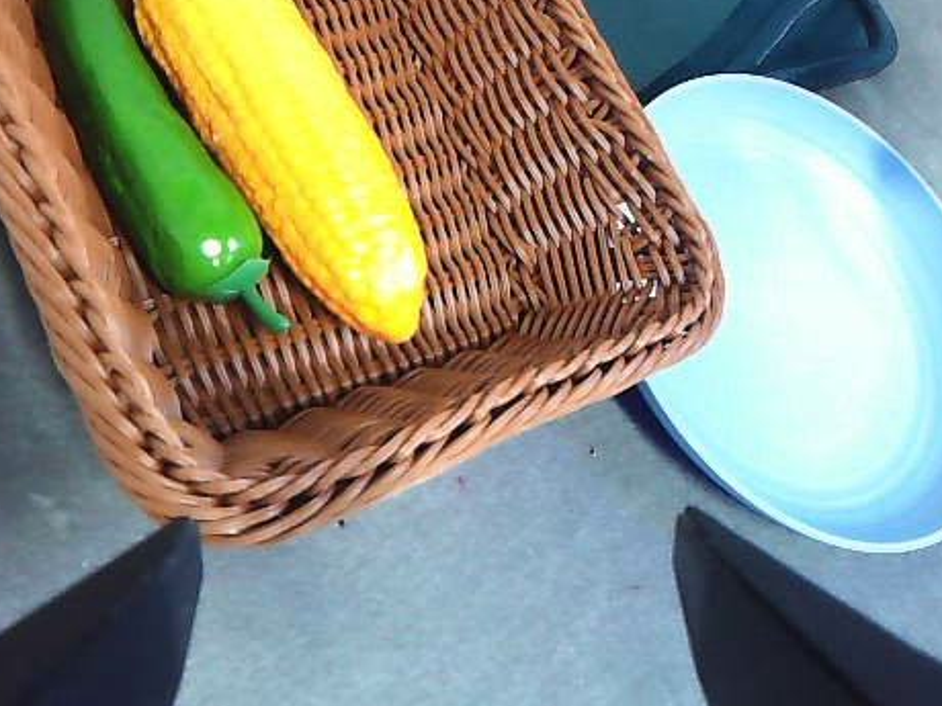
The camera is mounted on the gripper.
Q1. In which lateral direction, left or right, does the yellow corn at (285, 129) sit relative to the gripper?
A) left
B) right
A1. A) left

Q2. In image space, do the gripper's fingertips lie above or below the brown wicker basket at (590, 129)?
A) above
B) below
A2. B) below

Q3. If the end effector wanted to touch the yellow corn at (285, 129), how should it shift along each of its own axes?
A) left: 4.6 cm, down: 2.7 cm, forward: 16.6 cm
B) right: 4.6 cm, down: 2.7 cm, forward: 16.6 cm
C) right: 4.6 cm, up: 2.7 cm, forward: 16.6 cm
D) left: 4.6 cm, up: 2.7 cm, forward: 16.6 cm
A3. D) left: 4.6 cm, up: 2.7 cm, forward: 16.6 cm

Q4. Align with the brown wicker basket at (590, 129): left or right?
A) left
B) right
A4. B) right

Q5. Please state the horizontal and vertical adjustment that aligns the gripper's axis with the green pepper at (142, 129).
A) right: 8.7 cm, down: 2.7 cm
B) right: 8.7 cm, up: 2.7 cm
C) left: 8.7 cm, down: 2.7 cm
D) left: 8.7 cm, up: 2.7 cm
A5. D) left: 8.7 cm, up: 2.7 cm

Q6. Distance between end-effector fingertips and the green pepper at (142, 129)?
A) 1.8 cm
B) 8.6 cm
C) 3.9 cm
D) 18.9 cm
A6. D) 18.9 cm

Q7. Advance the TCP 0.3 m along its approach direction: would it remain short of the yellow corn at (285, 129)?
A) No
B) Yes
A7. A) No

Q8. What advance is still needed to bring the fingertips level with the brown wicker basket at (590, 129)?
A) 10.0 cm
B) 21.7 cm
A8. B) 21.7 cm

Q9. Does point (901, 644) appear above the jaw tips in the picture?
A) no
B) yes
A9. A) no

